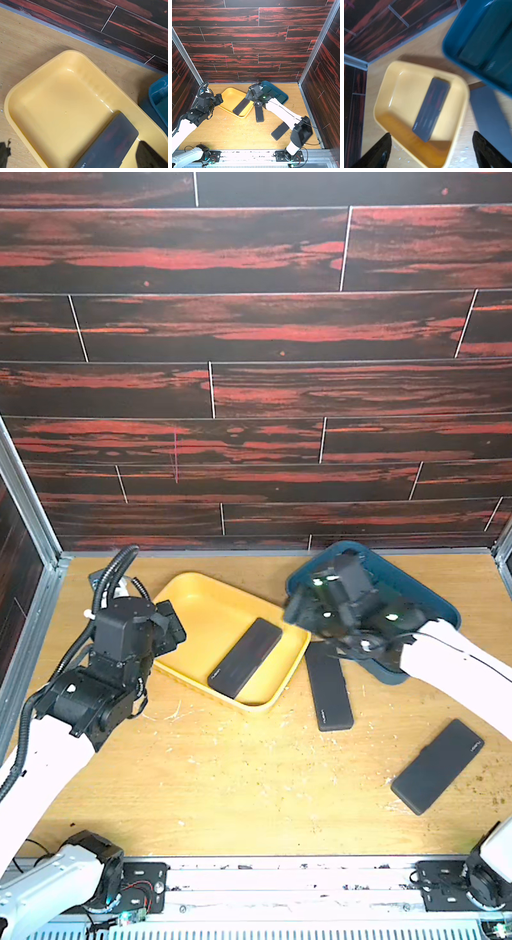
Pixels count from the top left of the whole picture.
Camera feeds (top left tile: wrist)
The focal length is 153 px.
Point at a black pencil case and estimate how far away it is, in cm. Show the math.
Pixel: (104, 156)
Edge pixels: (91, 145), (119, 167)
Size in pixels = √((119 - 91)² + (167 - 145)²) = 36 px
True size ≈ 7.7 cm
Depth = focal length · true size / size in pixels = 153 · 7.7 / 36 = 32.7 cm
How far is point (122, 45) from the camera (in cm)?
55.2
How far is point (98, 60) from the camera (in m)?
0.53
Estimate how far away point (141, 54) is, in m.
0.57
